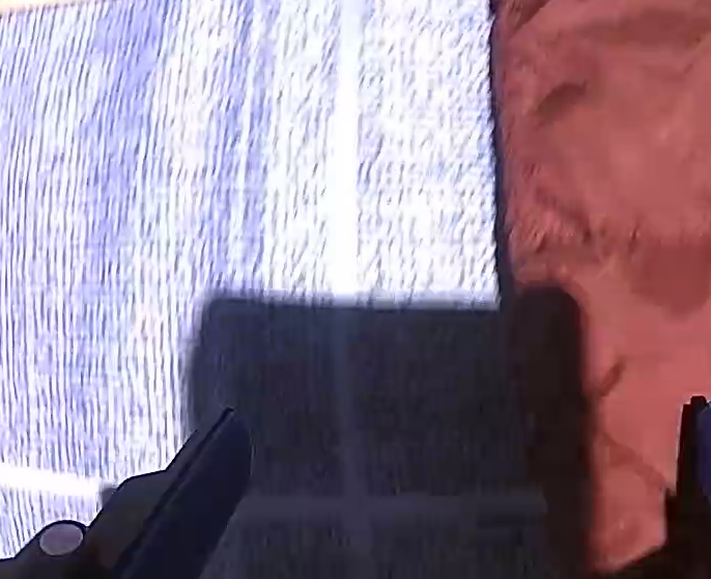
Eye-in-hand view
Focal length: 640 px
the surface at (x=201, y=149) z-depth (centimeters) = 18.4
the surface at (x=251, y=571) z-depth (centimeters) = 16.7
the surface at (x=177, y=415) z-depth (centimeters) = 17.4
